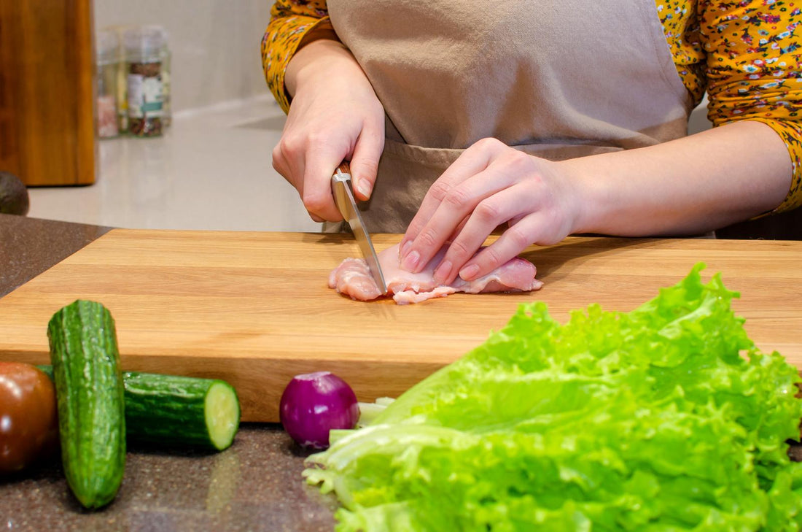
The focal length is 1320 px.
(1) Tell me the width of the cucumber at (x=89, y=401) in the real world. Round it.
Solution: Around 0.04 metres.
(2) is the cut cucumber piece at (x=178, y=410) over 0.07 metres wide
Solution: No.
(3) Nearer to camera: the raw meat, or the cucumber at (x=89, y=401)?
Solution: The cucumber.
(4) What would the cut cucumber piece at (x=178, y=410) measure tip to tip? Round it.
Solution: Around 0.13 metres.
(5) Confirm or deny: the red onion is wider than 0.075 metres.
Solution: No.
